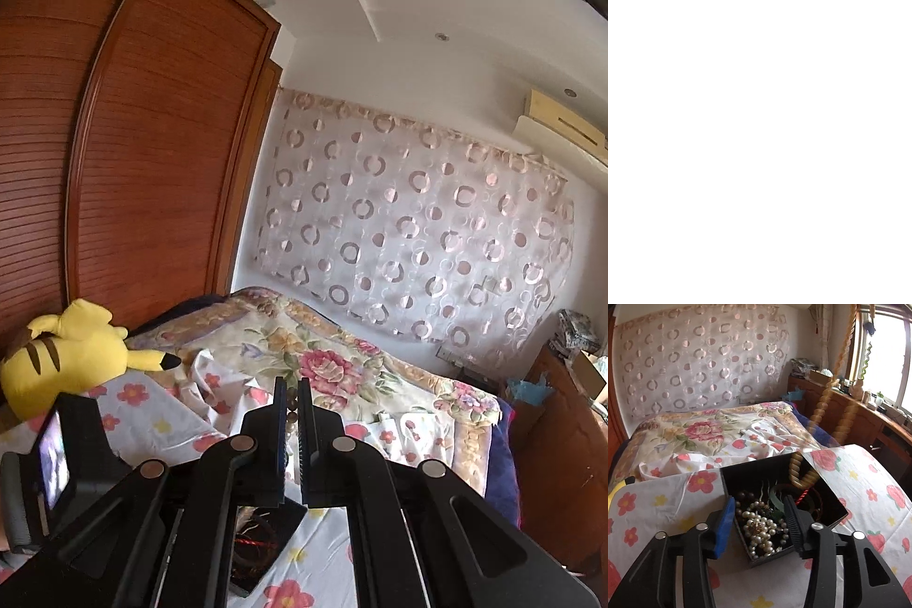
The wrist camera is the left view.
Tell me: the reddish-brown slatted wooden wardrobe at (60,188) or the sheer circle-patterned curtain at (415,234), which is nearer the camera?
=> The closer one is the reddish-brown slatted wooden wardrobe.
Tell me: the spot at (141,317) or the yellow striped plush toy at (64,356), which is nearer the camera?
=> The closer one is the yellow striped plush toy at (64,356).
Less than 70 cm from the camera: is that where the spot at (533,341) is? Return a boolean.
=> False
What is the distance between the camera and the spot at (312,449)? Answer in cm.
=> That's 8 cm.
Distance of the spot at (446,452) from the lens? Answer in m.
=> Somewhere near 0.78 m.
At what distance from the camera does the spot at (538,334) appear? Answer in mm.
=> 1499 mm from the camera.
